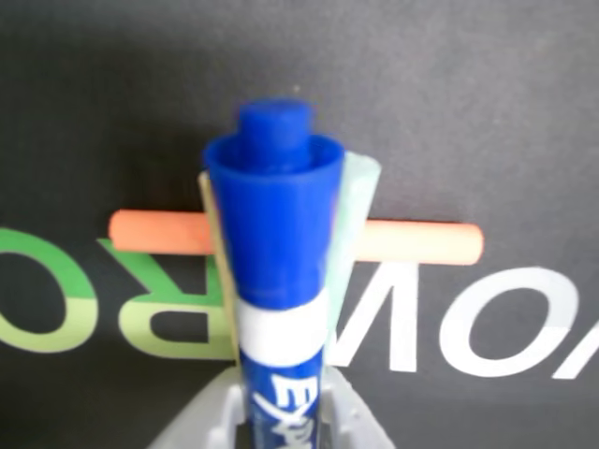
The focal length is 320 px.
**Question:** If I'm looking through this camera, how far away is the orange stick at pixel <413, 242>? Reply in plain English.
**Answer:** The depth is 0.067 metres.

**Question:** How far back from the lens is the spot at <578, 115>? Reply in plain English.
**Answer:** It's about 0.064 metres away.

**Question:** For this image, is the spot at <393, 430> less than 0.04 metres away from the camera?
**Answer:** No.

**Question:** What is the depth value of the spot at <140, 62>? Reply in plain English.
**Answer:** 0.057 metres or so.

